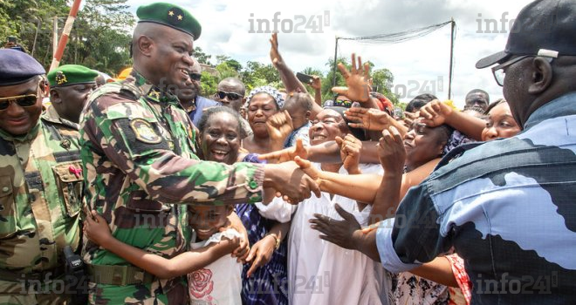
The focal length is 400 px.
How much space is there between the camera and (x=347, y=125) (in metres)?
3.30

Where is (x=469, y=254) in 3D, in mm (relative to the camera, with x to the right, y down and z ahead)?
(589, 334, 1288)

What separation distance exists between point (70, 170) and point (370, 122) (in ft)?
7.02

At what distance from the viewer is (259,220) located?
9.27 feet

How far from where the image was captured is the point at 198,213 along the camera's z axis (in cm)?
237

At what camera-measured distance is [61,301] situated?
254cm

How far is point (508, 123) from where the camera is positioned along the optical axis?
2.54m

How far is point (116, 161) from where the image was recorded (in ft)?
5.92

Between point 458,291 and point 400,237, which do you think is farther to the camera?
point 458,291

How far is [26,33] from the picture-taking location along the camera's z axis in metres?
22.5

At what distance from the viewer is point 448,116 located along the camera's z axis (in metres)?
2.79

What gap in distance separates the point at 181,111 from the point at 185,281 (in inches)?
40.7

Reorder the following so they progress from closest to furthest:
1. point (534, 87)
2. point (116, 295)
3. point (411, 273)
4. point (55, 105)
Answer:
point (534, 87)
point (116, 295)
point (411, 273)
point (55, 105)

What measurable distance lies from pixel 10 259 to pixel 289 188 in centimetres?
176

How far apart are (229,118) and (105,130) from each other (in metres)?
1.16

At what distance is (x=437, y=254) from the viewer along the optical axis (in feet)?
4.62

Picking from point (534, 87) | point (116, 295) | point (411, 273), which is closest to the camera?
point (534, 87)

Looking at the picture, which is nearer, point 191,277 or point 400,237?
point 400,237

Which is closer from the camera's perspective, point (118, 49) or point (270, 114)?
point (270, 114)

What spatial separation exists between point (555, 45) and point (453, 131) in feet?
5.70

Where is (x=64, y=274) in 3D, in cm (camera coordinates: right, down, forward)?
(-144, 78, 255)

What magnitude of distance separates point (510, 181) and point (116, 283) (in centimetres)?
184

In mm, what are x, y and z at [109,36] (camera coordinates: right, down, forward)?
(-14150, -9237, 31391)
